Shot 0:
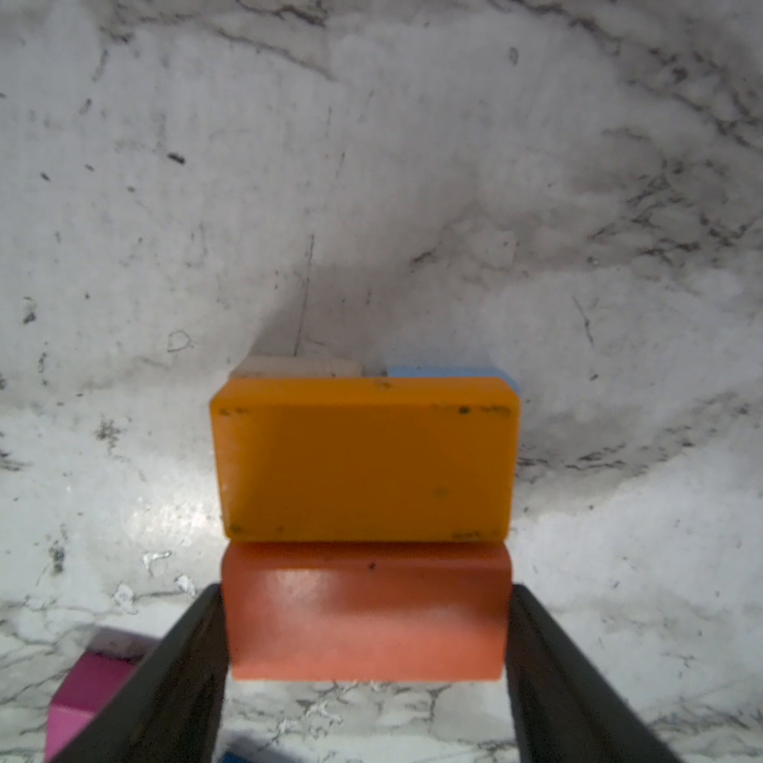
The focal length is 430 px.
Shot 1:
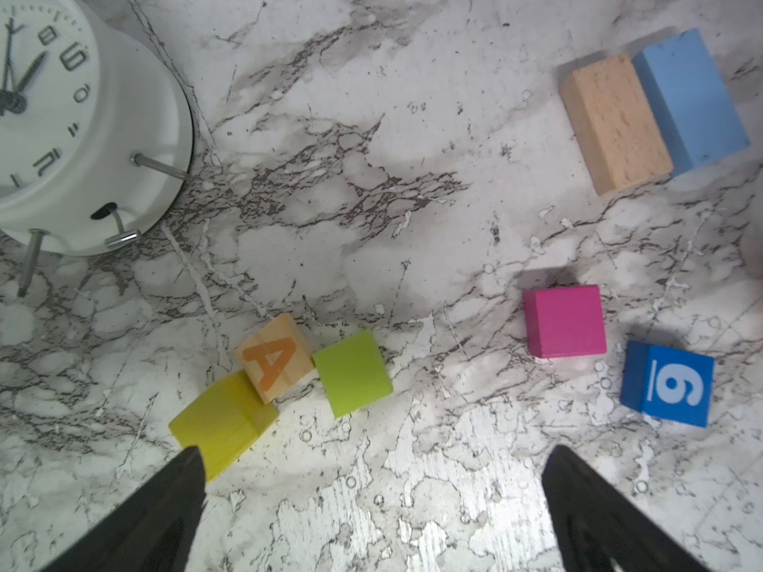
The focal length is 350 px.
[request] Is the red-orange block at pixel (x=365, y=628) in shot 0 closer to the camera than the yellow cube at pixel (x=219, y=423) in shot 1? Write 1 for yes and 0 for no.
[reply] 1
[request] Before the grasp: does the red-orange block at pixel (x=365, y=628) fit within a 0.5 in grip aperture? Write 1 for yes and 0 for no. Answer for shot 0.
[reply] 0
